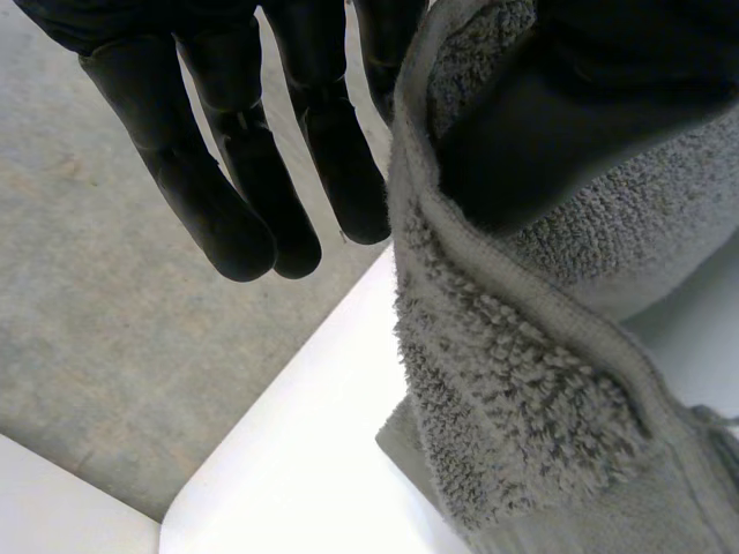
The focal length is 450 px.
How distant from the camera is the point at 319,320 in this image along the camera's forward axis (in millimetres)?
738

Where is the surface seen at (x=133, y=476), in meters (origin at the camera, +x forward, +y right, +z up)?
(0.656, -0.346, -0.285)

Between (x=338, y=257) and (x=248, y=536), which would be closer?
(x=248, y=536)

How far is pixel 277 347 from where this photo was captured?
71.8 cm

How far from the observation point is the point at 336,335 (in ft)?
2.205

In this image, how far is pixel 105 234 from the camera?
614mm

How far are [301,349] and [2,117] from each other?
0.497 m

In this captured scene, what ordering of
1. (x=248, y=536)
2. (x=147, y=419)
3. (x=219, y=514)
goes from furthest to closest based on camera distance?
(x=147, y=419)
(x=219, y=514)
(x=248, y=536)

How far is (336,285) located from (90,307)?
35.3 centimetres

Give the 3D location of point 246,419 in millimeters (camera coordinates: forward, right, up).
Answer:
(689, -189, -212)

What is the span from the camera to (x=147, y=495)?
66.4 cm

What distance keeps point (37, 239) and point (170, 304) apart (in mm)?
182

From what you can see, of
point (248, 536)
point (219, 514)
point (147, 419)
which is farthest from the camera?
point (147, 419)

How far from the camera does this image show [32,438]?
23.78 inches

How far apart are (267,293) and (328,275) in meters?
0.102

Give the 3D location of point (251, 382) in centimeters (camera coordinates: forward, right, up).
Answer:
(70.8, -18.7, -15.9)

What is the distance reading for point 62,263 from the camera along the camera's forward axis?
1.963ft

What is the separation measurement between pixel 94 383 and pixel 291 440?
0.300 meters

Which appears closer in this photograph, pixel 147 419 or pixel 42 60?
pixel 42 60

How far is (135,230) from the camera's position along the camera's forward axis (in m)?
0.627

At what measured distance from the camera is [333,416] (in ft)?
1.736

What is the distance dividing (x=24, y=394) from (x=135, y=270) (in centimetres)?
21.3

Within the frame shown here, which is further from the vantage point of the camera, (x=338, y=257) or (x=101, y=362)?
(x=338, y=257)
